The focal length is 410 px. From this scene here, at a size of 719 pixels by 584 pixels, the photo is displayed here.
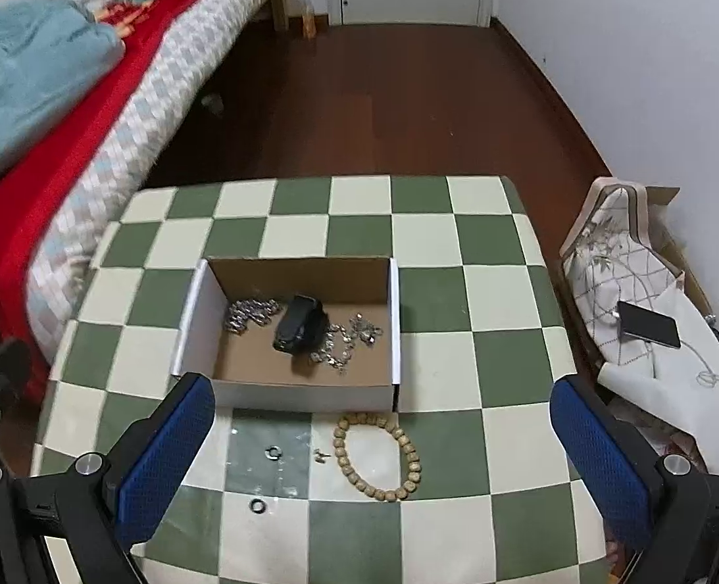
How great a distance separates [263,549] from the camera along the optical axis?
281mm

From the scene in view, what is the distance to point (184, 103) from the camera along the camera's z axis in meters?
0.751

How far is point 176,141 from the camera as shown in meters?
1.337

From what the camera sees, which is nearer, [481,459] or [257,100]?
[481,459]

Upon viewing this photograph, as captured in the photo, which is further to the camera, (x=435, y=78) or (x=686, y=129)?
(x=435, y=78)

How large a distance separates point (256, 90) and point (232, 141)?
37.6 cm

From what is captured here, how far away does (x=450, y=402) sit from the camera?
34.9 centimetres

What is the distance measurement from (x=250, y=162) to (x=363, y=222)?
2.988 feet

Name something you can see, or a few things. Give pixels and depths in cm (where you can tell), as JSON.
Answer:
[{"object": "tiny earring", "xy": [320, 454], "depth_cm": 32.7}, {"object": "phone", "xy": [648, 325], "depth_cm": 62.1}, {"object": "open cardboard box", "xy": [286, 393], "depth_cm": 30.7}, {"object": "green-and-cream checkered table", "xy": [450, 538], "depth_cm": 28.1}, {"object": "wooden bead bracelet", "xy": [378, 457]}, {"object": "black band", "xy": [300, 322]}]

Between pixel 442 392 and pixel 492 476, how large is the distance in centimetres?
9.0

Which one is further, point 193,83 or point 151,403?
point 193,83

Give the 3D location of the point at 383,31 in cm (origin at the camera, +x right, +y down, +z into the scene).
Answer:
(11.6, -139.4, 185.9)

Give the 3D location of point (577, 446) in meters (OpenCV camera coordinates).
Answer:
(0.055, 0.041, 0.088)

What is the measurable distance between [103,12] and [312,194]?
1.745 meters

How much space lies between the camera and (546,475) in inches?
11.89

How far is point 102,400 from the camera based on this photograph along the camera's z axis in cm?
35.3

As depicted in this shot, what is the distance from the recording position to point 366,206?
48.6 cm

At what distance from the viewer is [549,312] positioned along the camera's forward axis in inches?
15.44
